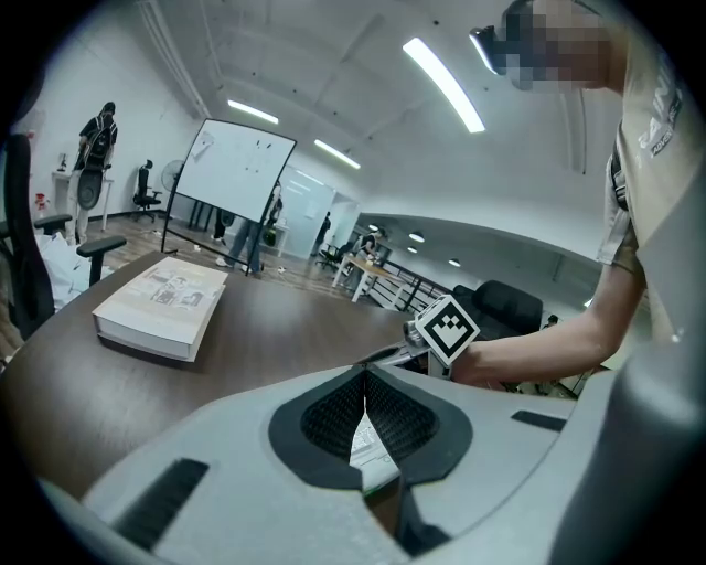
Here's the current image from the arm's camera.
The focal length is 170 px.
Find the difference in distance from the camera, the spot at (288,272) versus the spot at (234,188). 6.2 ft
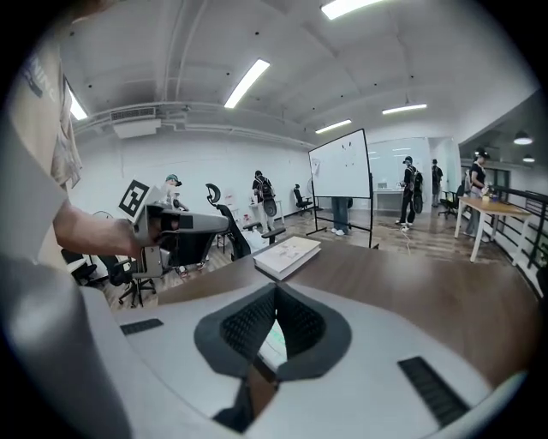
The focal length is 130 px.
Find the difference in distance from the camera, the spot at (238,190) versus the spot at (223,105). 5.0 ft
